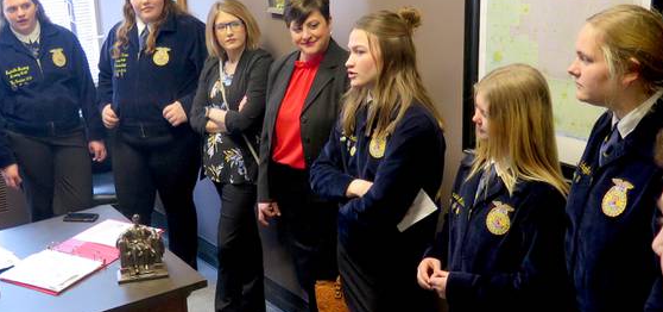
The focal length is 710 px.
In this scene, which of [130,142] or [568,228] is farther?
[130,142]

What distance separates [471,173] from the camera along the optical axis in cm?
188

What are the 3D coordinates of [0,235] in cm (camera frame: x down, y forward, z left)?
(27, 239, 114)

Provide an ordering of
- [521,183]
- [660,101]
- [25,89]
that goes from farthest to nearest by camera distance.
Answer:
[25,89] → [521,183] → [660,101]

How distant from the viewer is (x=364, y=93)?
88.6 inches

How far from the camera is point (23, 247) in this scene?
2.28m

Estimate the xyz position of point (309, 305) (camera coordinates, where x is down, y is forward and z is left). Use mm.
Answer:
(612, 2899, 91)

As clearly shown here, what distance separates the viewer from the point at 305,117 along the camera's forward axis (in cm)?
253

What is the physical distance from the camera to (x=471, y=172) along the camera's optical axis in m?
1.89

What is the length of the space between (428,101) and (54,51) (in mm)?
1932

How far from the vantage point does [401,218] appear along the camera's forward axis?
2145 millimetres

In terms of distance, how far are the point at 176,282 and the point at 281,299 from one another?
1395mm

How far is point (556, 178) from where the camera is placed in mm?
1765

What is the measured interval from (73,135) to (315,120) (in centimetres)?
142

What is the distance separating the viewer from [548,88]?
182 centimetres

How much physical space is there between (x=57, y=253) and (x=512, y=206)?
140 centimetres

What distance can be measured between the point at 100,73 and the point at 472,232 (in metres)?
2.18

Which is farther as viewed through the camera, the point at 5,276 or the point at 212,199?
the point at 212,199

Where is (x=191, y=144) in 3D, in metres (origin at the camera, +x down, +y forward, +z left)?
(-0.05, 3.25, 0.65)

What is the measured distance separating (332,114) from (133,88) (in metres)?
1.11

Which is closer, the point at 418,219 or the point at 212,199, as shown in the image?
the point at 418,219

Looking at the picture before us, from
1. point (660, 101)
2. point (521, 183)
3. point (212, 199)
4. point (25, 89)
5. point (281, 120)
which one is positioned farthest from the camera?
point (212, 199)

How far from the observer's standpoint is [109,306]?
1.89m
